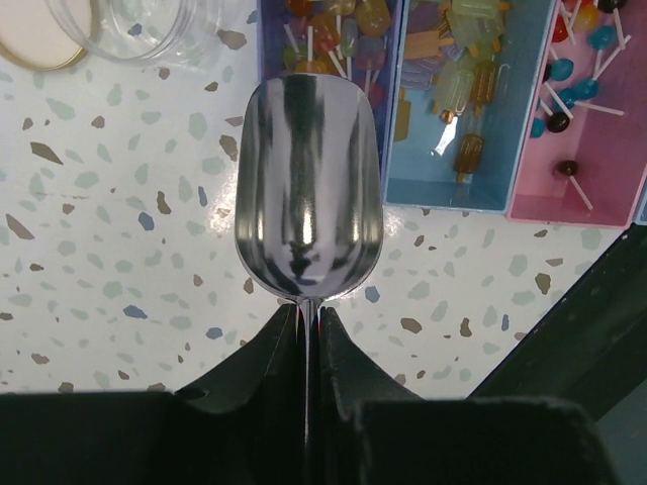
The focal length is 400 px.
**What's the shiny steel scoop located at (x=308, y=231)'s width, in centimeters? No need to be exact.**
~6 cm.

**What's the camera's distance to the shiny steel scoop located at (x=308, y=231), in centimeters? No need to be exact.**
~14 cm.

